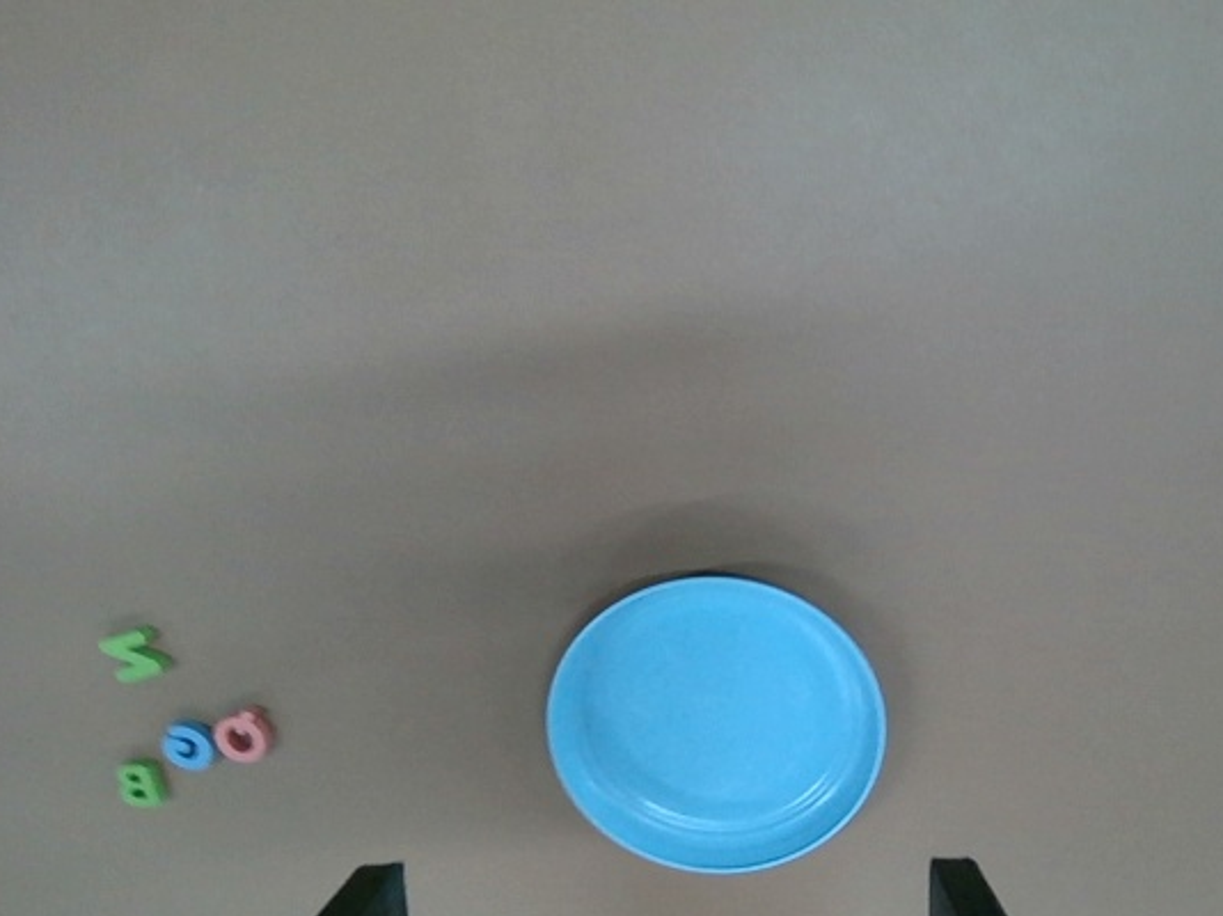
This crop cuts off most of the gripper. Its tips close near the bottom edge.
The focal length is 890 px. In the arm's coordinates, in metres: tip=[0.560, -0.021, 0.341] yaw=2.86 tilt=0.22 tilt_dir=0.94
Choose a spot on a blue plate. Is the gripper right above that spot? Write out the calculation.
Blue plate: at (713, 708)
Spot straight below the gripper: (748, 461)
Error right in the picture ≈ -0.021 m
Error up in the picture ≈ -0.152 m
Picture right, in the arm's axes = (cos(yaw), sin(yaw)) = (cos(2.86), sin(2.86)) = (-0.961, 0.278)
Picture up, in the arm's axes = (-sin(yaw), cos(yaw)) = (-0.278, -0.961)
Move = error right × picture right + error up × picture up = -0.021 × (-0.961, 0.278) + (-0.152) × (-0.278, -0.961) = (0.062, 0.140) m
Target = tip + move = (0.560, -0.021) + (0.062, 0.140) = (0.622, 0.119) m
Length of the move = √(0.062² + 0.140²) = 0.153 m
Lined up (within 0.02 m)? 0.153 ≥ 0.02, so no
